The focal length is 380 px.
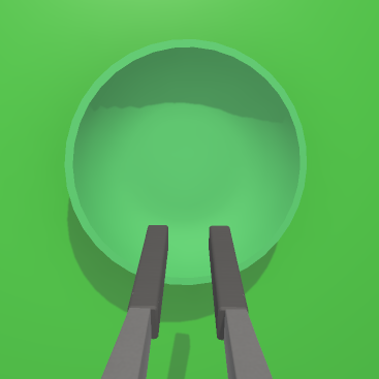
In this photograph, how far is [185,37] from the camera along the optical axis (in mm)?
168

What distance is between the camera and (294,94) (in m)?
0.180

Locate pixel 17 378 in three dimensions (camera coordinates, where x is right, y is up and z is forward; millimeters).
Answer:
(-77, -85, 172)

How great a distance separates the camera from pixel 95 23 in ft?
0.528

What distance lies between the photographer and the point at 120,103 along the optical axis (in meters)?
0.157

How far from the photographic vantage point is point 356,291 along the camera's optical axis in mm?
197

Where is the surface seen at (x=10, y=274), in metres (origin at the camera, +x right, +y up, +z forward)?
(-0.078, -0.037, 0.166)

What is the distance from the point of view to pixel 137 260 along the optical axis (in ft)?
0.513

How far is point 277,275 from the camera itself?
0.188m

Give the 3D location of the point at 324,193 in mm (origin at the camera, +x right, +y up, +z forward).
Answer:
(66, -2, 188)

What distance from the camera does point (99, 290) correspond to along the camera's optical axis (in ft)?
0.570

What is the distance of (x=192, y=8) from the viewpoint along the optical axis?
0.167 meters

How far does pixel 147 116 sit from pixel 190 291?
0.084 meters
